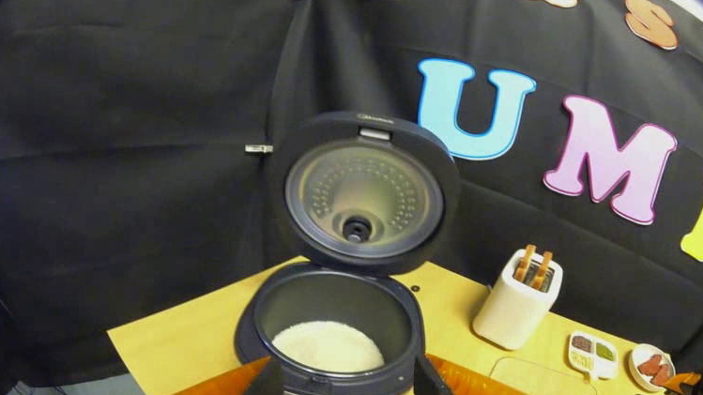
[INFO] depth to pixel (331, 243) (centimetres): 43
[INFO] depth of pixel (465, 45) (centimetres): 71
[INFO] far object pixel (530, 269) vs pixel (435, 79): pixel (435, 79)
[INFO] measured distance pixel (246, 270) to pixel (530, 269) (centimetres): 98
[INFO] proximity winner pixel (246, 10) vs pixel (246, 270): pixel (246, 10)
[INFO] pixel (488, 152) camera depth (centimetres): 73
